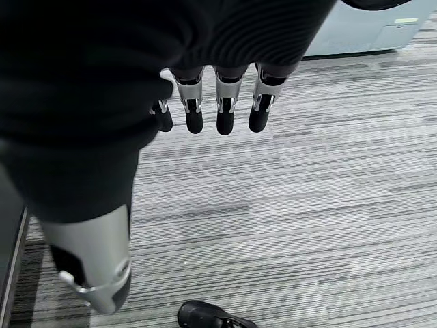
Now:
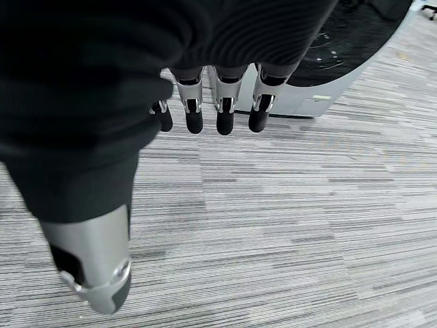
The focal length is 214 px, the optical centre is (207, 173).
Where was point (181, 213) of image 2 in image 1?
[257, 170]
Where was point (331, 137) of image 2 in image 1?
[422, 70]
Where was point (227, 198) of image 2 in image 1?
[304, 151]
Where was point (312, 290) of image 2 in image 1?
[422, 241]
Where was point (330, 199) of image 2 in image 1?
[432, 140]
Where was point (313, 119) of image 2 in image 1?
[395, 52]
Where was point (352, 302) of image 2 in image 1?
out of view
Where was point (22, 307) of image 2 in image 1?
[132, 259]
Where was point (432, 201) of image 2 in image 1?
out of view
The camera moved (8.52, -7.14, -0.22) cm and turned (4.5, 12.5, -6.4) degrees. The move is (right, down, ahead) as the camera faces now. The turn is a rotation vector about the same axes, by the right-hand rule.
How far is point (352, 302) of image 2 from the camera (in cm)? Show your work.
Same point in image 1: out of view, so can't triangulate
Depth by eye ≈ 63.3 cm
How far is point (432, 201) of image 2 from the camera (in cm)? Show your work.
Same point in image 1: out of view, so can't triangulate
Depth by eye ≈ 93.4 cm
